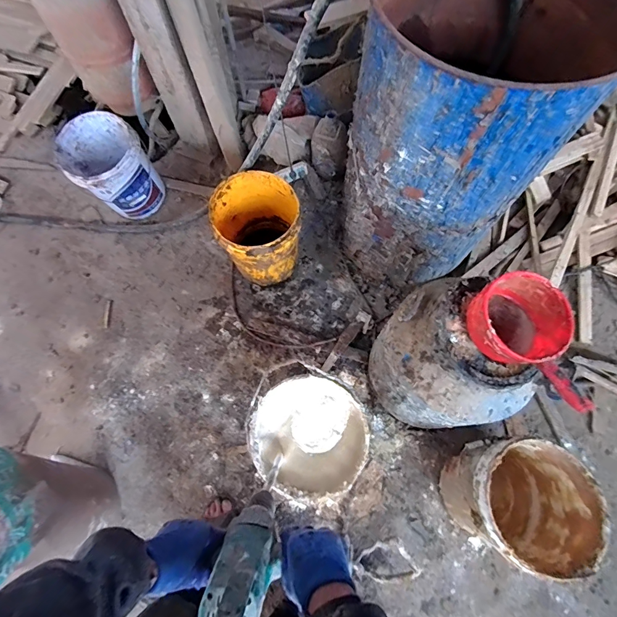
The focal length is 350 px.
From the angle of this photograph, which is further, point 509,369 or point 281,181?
point 281,181

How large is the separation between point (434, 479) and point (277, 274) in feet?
2.952

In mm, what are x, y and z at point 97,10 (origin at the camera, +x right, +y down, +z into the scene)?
(-640, -905, 1064)

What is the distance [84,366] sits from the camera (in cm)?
132.1

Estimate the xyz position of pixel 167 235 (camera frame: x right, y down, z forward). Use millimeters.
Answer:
(-604, -313, 1500)

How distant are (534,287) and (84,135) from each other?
1582mm

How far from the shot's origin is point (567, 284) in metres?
1.381

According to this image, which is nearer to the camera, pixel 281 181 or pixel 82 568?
pixel 82 568

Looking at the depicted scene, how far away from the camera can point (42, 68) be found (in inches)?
66.11

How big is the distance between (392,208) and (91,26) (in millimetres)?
1102

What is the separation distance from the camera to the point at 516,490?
1128mm

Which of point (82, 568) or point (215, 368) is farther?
point (215, 368)

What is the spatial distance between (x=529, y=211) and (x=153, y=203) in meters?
1.584

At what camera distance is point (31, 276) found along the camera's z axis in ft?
4.764

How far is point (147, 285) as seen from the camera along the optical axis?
4.729 feet

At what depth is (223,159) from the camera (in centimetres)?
155.9

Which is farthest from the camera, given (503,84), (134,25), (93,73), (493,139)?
(93,73)

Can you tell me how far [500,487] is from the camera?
1.173 m

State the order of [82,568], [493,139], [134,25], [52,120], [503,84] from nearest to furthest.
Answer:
1. [82,568]
2. [503,84]
3. [493,139]
4. [134,25]
5. [52,120]

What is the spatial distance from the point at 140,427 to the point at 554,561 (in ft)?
4.203

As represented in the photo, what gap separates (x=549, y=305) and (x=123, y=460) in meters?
1.356

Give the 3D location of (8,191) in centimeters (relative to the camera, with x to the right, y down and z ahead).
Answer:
(-136.6, -53.2, 159.3)

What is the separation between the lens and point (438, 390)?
82.7 centimetres
